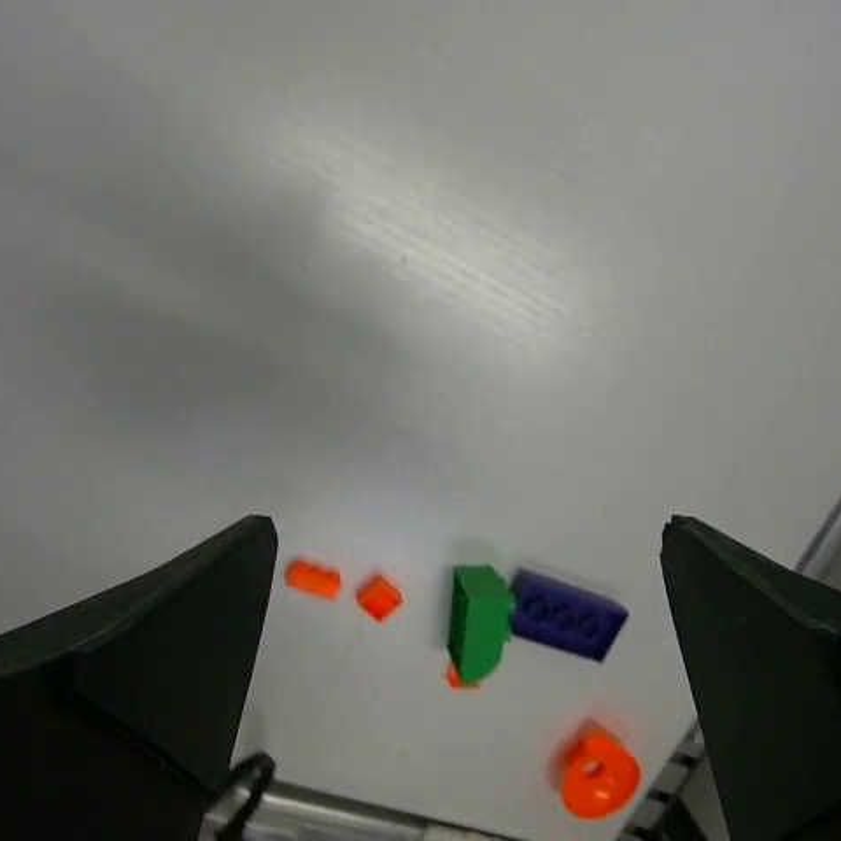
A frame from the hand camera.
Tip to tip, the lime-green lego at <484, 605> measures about two inches.
